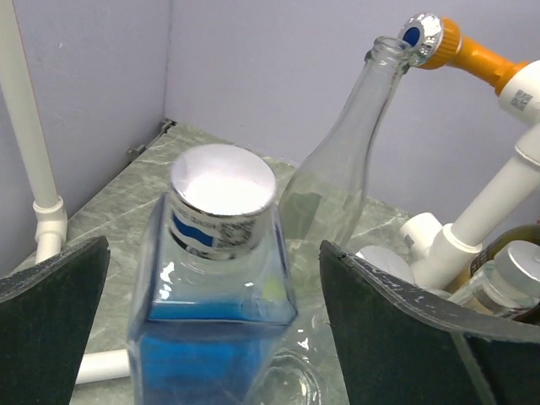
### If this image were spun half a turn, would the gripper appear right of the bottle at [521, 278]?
Yes

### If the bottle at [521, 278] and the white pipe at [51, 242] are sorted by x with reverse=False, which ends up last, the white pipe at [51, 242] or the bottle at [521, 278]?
The bottle

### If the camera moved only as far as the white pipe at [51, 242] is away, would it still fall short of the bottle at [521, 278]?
No

